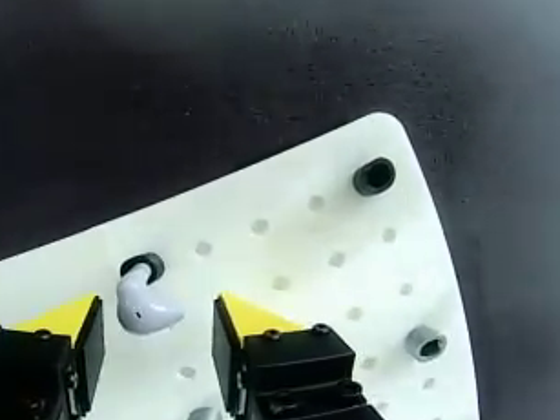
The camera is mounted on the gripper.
<question>Could you estimate how far point x=112, y=205 is from the camera?
a) 3.6 in
b) 5.2 in
c) 2.5 in
d) 1.8 in</question>
<answer>b)</answer>
<question>Could you estimate how far point x=177, y=389 is from the camera?
a) 4.9 in
b) 8.4 in</question>
<answer>a)</answer>
<question>Could you estimate how far point x=477, y=267 is from the camera?
a) 10.2 in
b) 2.9 in
c) 1.5 in
d) 5.4 in</question>
<answer>d)</answer>
<question>Could you estimate how far point x=289, y=106 is from the camera?
a) 2.5 in
b) 5.3 in</question>
<answer>b)</answer>
<question>Could you estimate how far point x=101, y=325 is from the camera?
a) 4.1 in
b) 15.7 in
c) 8.0 in</question>
<answer>a)</answer>
<question>Could you estimate how far point x=272, y=37 is from the camera?
a) 2.6 in
b) 3.7 in
c) 5.4 in</question>
<answer>c)</answer>
<question>How far off is point x=177, y=389 from point x=272, y=37?
a) 55.5 in
b) 11.5 in
c) 25.3 in
d) 5.3 in</question>
<answer>d)</answer>
